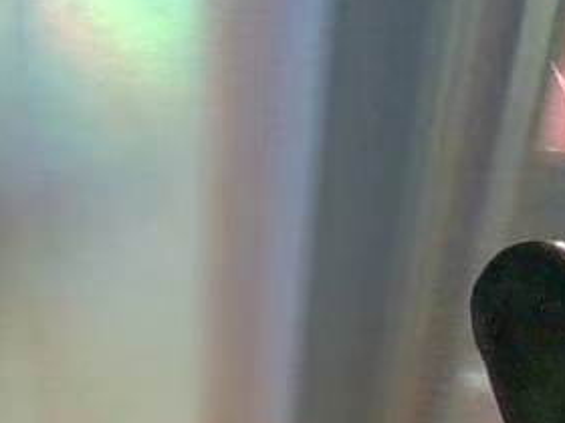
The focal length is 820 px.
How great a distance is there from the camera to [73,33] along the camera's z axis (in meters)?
0.118

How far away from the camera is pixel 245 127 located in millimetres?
121

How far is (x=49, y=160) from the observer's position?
0.414 feet

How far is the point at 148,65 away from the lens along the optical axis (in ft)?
0.388

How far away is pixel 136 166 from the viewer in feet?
0.412

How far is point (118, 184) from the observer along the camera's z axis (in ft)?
0.417

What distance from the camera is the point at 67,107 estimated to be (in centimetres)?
12.3

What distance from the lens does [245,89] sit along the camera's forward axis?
118 millimetres

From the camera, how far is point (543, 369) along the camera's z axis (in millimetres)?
89
